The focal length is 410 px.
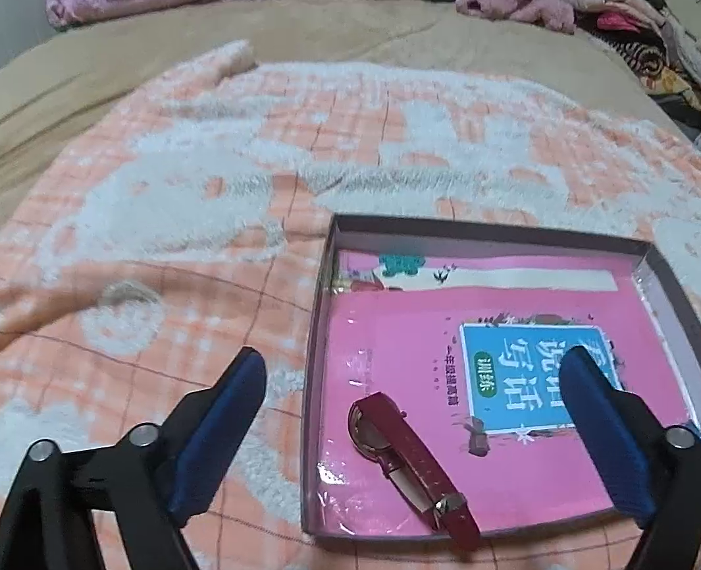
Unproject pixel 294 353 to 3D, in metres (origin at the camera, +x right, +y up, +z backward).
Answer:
(-0.038, -0.046, -0.268)

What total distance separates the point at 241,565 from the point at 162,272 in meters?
0.205

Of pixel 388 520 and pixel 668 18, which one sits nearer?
pixel 388 520

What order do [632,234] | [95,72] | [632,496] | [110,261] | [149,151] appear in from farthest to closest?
[95,72] → [149,151] → [632,234] → [110,261] → [632,496]

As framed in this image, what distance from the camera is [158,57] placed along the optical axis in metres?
0.673

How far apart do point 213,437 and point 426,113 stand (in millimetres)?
516

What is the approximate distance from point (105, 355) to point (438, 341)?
0.244m

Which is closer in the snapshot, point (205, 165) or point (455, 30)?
point (205, 165)

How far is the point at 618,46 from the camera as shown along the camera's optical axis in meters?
1.068

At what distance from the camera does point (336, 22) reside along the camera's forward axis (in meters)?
0.841

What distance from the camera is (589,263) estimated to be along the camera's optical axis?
0.326m

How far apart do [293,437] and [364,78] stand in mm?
544

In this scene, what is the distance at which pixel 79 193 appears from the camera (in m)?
0.371

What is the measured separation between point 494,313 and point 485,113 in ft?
1.204

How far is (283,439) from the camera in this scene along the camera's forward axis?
23.1cm

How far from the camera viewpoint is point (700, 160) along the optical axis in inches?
19.12

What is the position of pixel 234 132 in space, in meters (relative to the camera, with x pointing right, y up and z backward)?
(-0.143, 0.177, -0.448)

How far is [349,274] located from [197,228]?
0.143 metres

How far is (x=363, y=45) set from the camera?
2.357 ft

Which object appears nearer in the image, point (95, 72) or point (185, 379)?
point (185, 379)

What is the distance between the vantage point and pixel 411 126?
1.578 ft

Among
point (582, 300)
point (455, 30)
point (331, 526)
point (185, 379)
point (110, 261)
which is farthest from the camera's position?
point (455, 30)

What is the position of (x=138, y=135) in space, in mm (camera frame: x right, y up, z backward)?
(-279, 180, -444)
